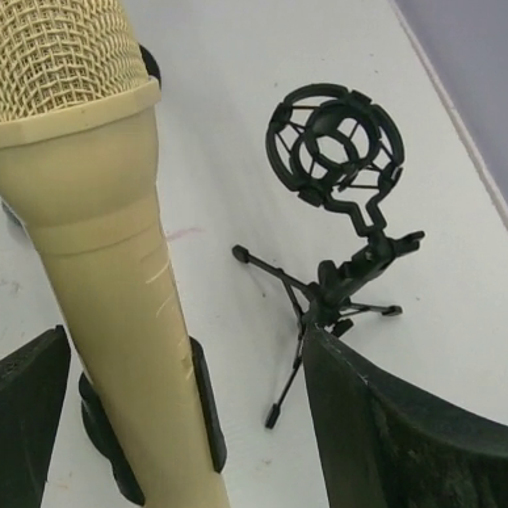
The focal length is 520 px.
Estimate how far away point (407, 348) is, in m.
0.52
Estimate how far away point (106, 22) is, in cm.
11.4
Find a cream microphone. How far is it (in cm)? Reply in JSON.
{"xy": [53, 87], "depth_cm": 11.0}
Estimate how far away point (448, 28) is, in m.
0.63
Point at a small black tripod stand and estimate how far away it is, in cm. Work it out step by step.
Pixel: (330, 310)
Edge pixels: (274, 426), (370, 101)
Apparent span = √((370 − 274)² + (426 − 101)²) = 339 px
Physical span ≈ 29.1 cm
Distance = focal length × physical span / apparent span = 520 × 29.1 / 339 = 44.6 cm
